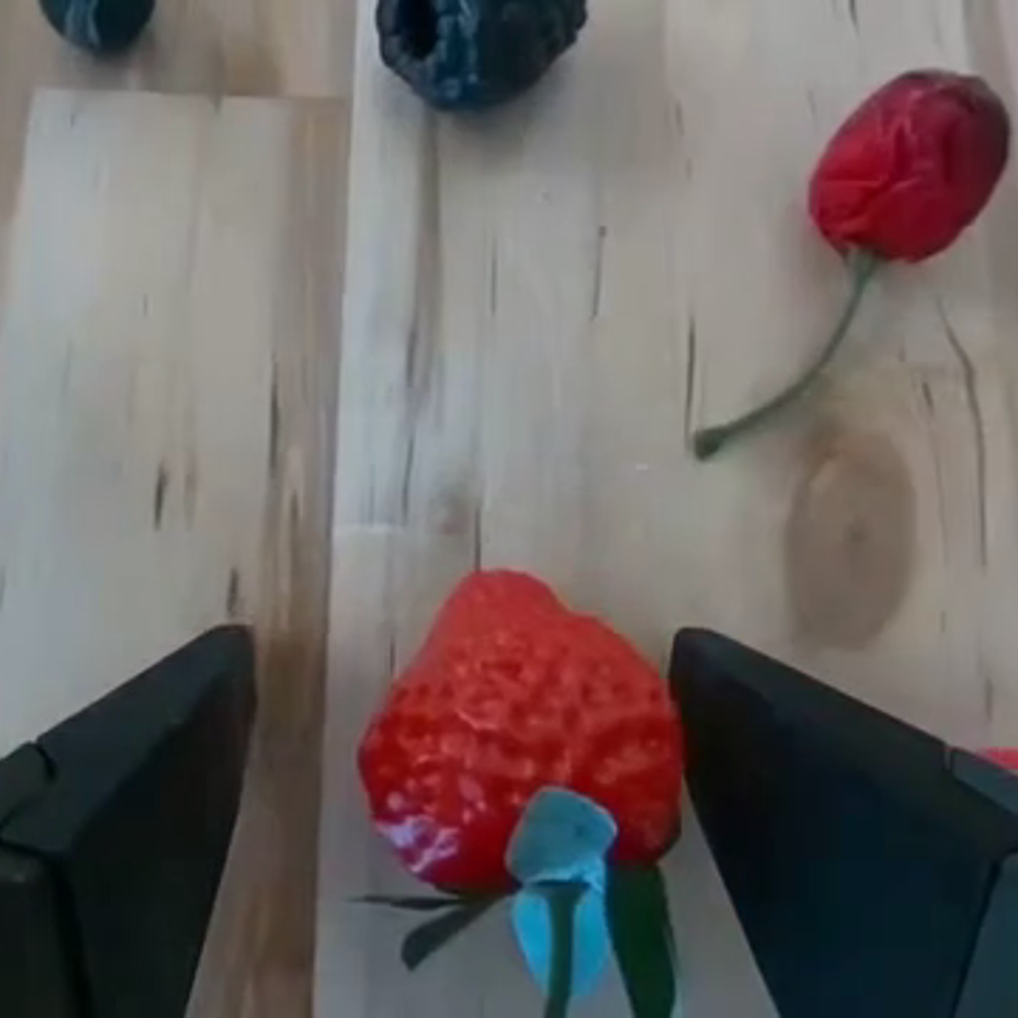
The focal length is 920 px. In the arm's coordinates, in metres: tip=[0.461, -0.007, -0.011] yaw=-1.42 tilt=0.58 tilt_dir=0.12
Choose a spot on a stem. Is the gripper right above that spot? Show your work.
Stem: pixel (861, 303)
Where the gripper would land: (479, 676)
Gap right in the picture ≈ 0.053 m
Gap up in the picture ≈ 0.050 m
Picture right, in the arm's axes = (cos(yaw), sin(yaw)) = (cos(-1.42), sin(-1.42)) = (0.150, -0.989)
Picture up, in the arm's axes = (-sin(yaw), cos(yaw)) = (0.989, 0.150)
Move = gap right × picture right + gap up × picture up = 0.053 × (0.150, -0.989) + 0.050 × (0.989, 0.150) = (0.057, -0.045) m
New position = tip + move = (0.461, -0.007) + (0.057, -0.045) = (0.518, -0.052) m
Length of the move = √(0.057² + (-0.045)²) = 0.073 m
Lined up (within 0.02 m)? 0.073 ≥ 0.02, so no
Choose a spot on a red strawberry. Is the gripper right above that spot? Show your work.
Red strawberry: pixel (516, 728)
Where the gripper would land: (479, 676)
Gap right in the picture ≈ 0.001 m
Gap up in the picture ≈ -0.006 m
Picture right, in the arm's axes = (cos(yaw), sin(yaw)) = (cos(-1.42), sin(-1.42)) = (0.150, -0.989)
Picture up, in the arm's axes = (-sin(yaw), cos(yaw)) = (0.989, 0.150)
Move = gap right × picture right + gap up × picture up = 0.001 × (0.150, -0.989) + (-0.006) × (0.989, 0.150) = (-0.006, -0.002) m
New position = tip + move = (0.461, -0.007) + (-0.006, -0.002) = (0.455, -0.009) m
Length of the move = √((-0.006)² + (-0.002)²) = 0.006 m
Lined up (within 0.02 m)? 0.006 < 0.02, so yes
